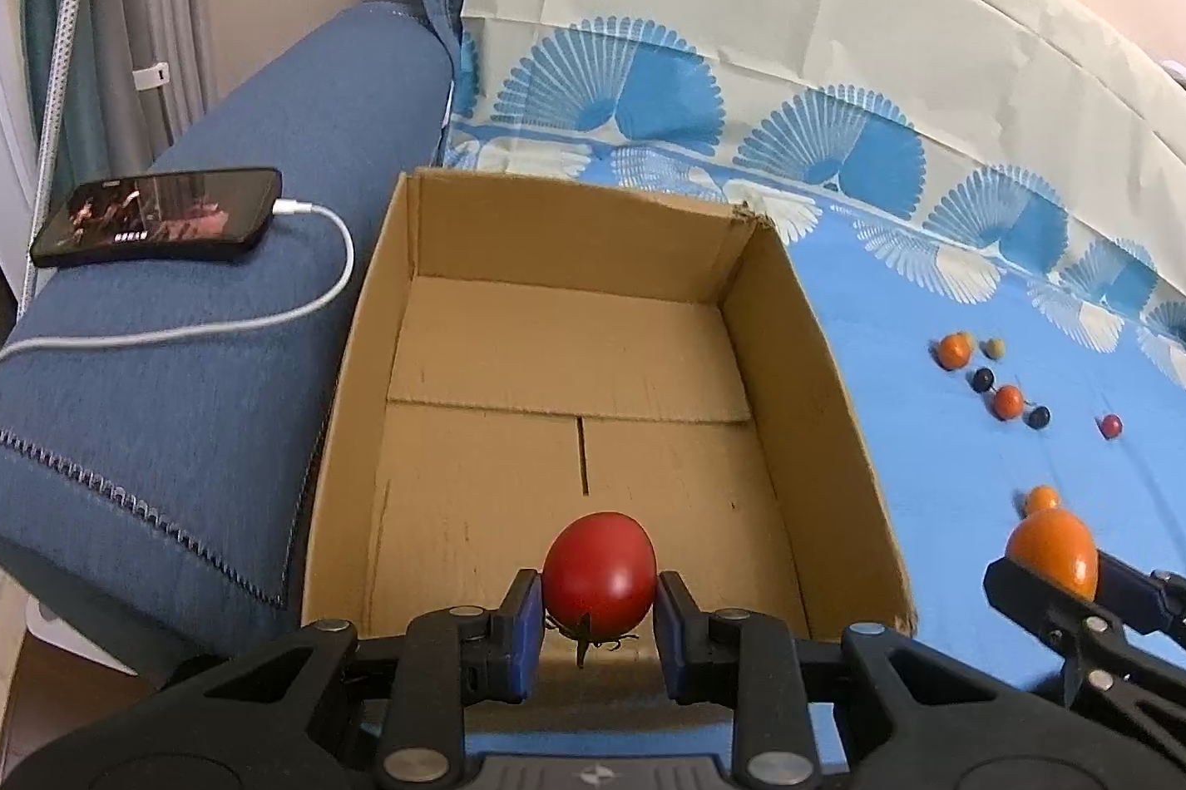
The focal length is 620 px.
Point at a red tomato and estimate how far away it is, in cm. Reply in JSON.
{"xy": [600, 577], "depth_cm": 14.0}
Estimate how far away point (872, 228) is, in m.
0.727
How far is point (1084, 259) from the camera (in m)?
0.761
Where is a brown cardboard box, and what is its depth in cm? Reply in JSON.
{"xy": [594, 412], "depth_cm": 44.1}
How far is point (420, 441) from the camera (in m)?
0.396
